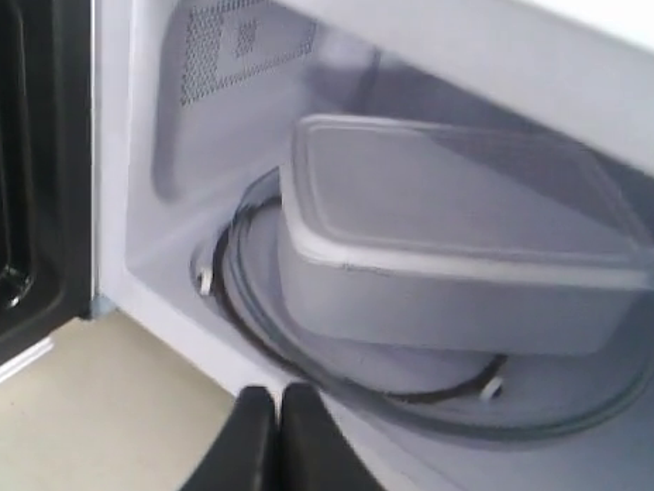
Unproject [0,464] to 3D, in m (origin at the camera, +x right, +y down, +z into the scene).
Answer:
(-0.157, 0.105, 0.327)

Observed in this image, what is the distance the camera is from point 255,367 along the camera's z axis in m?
0.345

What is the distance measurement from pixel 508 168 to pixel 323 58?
170 millimetres

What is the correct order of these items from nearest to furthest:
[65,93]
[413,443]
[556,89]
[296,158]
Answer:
[556,89]
[65,93]
[413,443]
[296,158]

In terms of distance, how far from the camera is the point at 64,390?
0.367 metres

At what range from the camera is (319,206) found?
13.54 inches

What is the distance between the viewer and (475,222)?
355 mm

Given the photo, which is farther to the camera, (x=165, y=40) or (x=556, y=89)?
(x=165, y=40)

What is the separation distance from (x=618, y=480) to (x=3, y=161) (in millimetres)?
318

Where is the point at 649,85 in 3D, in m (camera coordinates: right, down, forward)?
(0.085, -0.042, 0.192)

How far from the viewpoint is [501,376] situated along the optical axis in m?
0.367

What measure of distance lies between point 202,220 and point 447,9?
0.246 metres

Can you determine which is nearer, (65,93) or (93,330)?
(65,93)

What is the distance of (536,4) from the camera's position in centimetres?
19.8

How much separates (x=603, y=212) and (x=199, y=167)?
0.227m

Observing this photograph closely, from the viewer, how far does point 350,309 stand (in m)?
0.344

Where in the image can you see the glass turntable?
[568,412]

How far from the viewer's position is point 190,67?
367 millimetres
